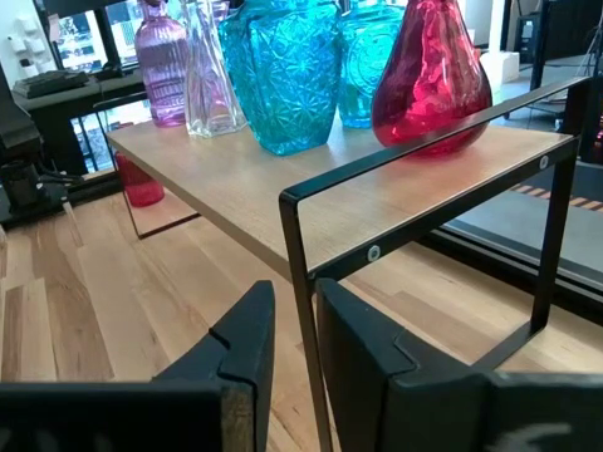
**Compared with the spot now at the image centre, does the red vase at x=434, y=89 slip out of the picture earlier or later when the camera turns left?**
earlier

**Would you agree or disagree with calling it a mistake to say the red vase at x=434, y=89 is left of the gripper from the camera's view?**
agree

